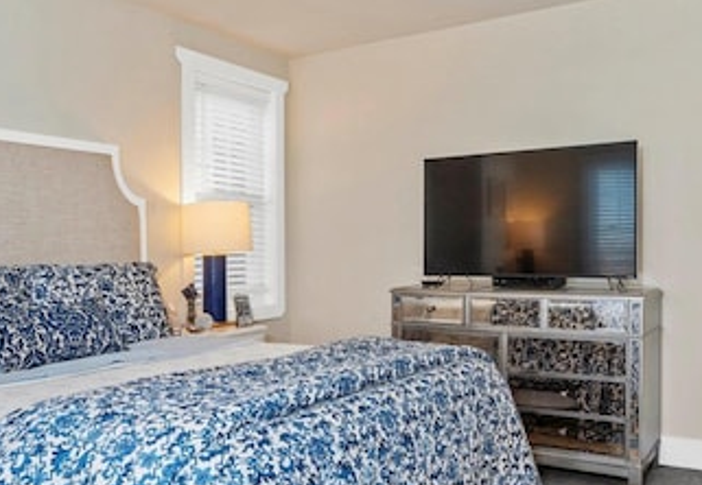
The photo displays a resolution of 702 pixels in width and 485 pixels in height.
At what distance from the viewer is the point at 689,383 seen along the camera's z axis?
3.78 metres

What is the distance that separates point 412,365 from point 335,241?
103 inches

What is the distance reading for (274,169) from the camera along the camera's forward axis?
198 inches

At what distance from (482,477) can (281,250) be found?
2.85 m

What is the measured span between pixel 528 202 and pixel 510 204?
0.10 meters

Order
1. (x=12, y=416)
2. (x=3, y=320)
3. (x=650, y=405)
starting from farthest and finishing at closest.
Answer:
(x=650, y=405), (x=3, y=320), (x=12, y=416)

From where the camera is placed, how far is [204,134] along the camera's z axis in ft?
14.9

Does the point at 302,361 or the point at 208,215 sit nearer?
the point at 302,361

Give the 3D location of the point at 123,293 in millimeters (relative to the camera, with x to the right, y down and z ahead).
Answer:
(-1059, 242, 3331)

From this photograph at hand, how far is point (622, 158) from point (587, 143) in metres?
0.38

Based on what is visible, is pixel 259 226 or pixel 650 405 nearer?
pixel 650 405

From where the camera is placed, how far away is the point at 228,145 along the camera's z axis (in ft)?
15.6

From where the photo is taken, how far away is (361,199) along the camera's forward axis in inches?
192

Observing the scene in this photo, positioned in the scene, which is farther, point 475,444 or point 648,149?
point 648,149

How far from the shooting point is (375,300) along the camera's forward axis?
482 centimetres

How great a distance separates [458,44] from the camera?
4531 millimetres

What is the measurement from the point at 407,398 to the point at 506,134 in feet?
8.47

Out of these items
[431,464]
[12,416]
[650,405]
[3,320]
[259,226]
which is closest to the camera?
[12,416]

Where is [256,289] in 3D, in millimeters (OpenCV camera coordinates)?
(-644, 326, 4901)

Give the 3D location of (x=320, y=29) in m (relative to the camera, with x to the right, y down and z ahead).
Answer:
(-0.19, -1.34, 4.55)

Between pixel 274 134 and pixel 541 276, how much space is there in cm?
218

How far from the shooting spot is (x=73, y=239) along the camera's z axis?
11.9ft

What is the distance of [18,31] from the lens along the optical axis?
349 centimetres
